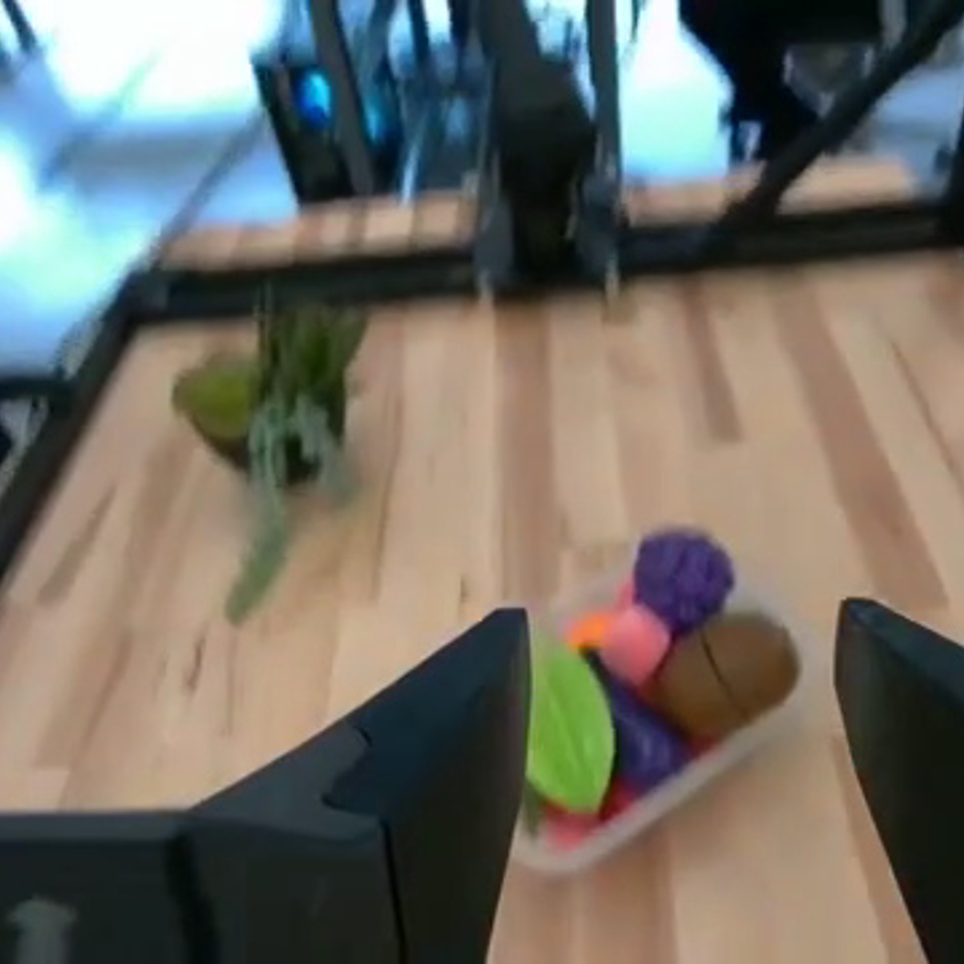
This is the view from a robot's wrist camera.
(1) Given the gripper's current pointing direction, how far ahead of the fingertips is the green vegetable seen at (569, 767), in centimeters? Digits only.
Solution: 20.2
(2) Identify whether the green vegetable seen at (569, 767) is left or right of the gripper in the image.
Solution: left
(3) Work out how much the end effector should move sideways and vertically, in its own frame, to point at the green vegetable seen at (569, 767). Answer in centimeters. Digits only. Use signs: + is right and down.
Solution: -2.3, 17.5
